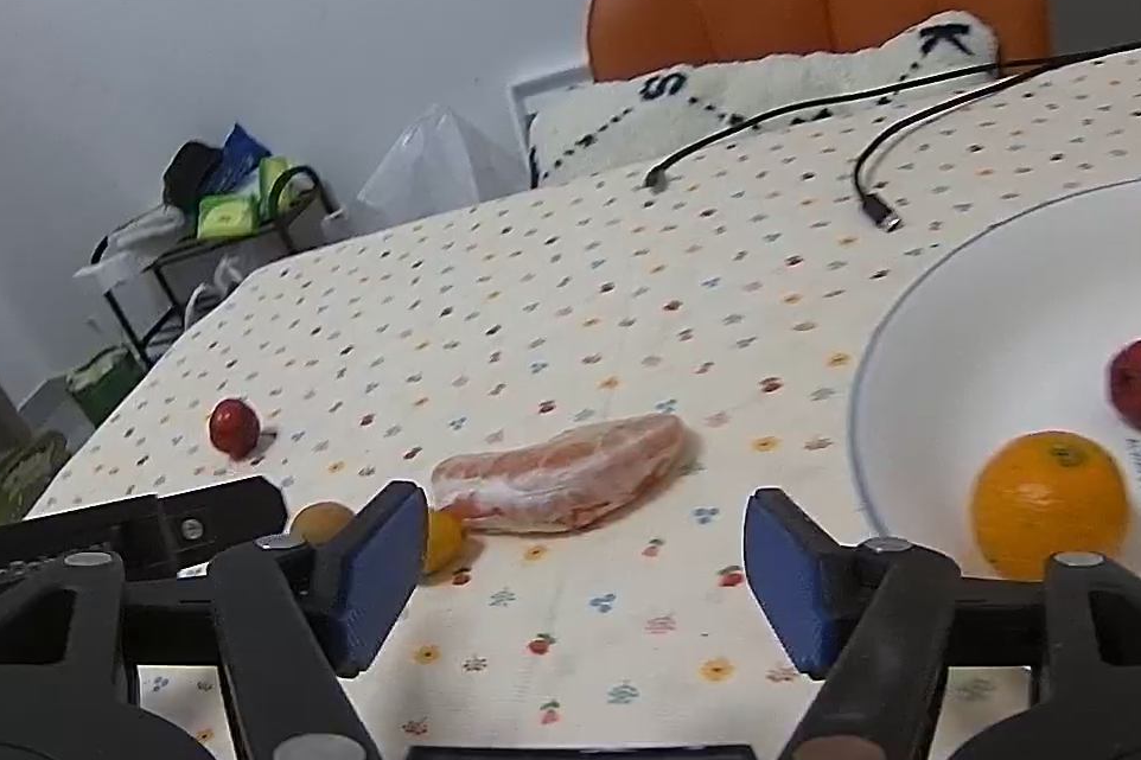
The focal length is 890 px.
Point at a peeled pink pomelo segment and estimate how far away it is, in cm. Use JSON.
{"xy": [572, 479], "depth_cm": 26.7}
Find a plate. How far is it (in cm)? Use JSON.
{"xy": [1001, 339], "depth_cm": 24.8}
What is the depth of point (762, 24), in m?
0.859
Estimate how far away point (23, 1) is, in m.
1.843
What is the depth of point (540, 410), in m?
0.338
